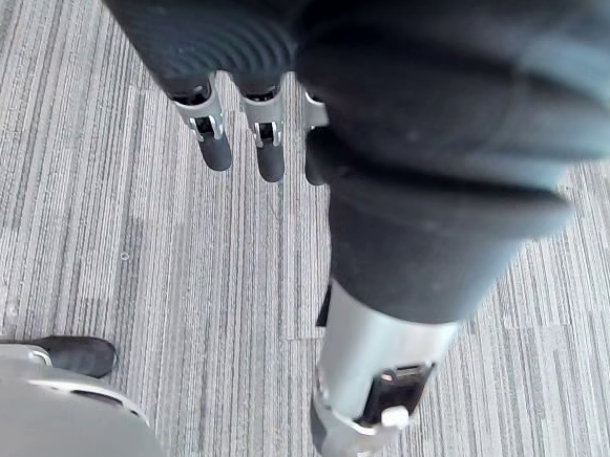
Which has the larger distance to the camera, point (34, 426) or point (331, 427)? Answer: Point (34, 426).
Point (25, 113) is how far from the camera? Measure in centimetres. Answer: 51.3 centimetres.
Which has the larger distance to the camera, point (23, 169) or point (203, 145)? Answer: Point (23, 169).
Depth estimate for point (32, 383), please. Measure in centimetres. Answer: 17.8 centimetres.
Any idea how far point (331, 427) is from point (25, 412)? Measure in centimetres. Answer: 15.4 centimetres.
